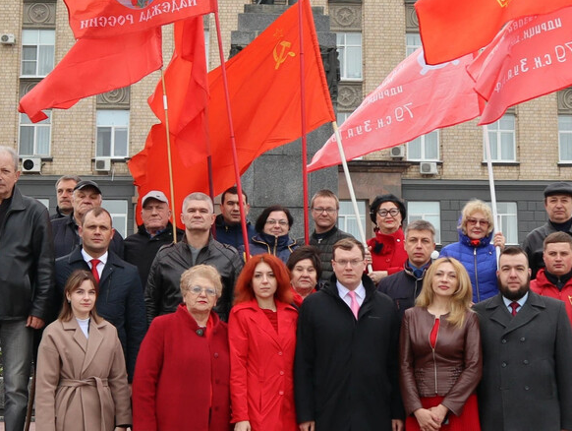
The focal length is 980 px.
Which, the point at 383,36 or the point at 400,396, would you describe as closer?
the point at 400,396

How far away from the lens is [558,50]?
23.4ft

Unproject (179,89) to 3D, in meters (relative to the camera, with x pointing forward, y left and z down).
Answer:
(8.71, 0.96, -1.13)

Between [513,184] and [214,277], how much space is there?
28.5m

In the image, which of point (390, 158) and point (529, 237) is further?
point (390, 158)

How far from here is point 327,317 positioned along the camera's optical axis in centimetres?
579

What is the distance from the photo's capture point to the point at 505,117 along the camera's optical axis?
33196 mm

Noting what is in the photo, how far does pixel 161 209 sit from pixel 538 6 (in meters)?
3.20

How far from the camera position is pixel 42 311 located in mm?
6148

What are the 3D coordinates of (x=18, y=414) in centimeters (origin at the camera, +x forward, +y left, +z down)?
(603, 166, 123)

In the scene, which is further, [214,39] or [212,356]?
[214,39]

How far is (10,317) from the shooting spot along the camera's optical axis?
6075mm

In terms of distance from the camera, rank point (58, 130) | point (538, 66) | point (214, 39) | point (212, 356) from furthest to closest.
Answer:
point (58, 130) → point (214, 39) → point (538, 66) → point (212, 356)

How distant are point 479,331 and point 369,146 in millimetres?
2872

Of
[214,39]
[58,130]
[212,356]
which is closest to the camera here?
[212,356]

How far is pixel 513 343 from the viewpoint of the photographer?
584 cm

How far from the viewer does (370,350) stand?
579 cm

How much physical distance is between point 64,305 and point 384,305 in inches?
75.7

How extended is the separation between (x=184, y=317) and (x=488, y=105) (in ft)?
9.58

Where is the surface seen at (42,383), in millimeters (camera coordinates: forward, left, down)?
(5677, 1418, 976)

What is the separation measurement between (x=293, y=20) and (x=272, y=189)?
2242 millimetres

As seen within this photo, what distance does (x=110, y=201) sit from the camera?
32.4 m

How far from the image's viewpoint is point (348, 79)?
33152mm
